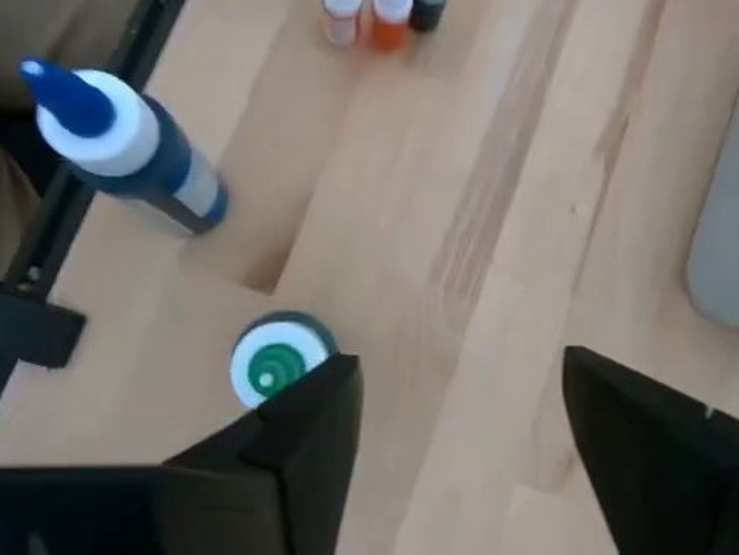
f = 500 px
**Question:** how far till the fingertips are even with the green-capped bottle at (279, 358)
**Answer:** The green-capped bottle at (279, 358) is 26 mm ahead.

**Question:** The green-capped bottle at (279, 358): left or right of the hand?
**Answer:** Left.

